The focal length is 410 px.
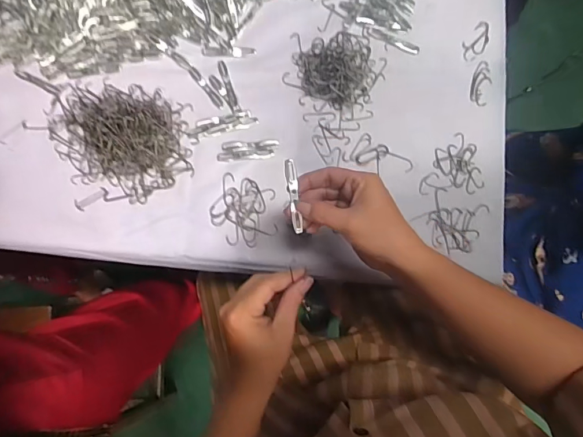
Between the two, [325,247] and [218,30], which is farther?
[218,30]

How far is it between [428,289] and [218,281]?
38.3 cm

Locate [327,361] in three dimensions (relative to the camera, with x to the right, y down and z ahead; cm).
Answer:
(4.8, 18.9, 54.2)

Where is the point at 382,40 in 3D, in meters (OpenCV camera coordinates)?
(0.119, -0.231, 0.531)

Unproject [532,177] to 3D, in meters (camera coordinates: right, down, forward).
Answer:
(0.386, -0.065, 0.650)

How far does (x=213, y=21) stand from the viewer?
1.779 feet

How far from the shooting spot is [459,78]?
519mm

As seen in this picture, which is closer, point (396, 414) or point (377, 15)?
point (396, 414)

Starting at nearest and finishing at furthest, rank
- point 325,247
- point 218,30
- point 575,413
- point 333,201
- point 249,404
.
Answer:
1. point 575,413
2. point 249,404
3. point 333,201
4. point 325,247
5. point 218,30

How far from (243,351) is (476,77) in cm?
43.3

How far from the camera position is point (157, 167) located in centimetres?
51.3

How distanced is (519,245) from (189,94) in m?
0.508

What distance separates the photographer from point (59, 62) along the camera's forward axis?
538 mm

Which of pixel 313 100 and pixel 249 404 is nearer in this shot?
pixel 249 404

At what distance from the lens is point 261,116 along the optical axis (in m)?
0.521

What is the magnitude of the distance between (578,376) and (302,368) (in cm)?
31.1

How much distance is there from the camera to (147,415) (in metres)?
1.130

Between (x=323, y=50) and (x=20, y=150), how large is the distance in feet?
1.330

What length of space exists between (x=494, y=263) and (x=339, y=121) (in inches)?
9.96

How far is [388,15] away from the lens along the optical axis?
0.533 metres

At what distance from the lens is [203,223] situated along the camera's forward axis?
50.1cm

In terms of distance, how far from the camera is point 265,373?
37.1 centimetres

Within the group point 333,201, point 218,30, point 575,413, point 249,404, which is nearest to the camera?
point 575,413
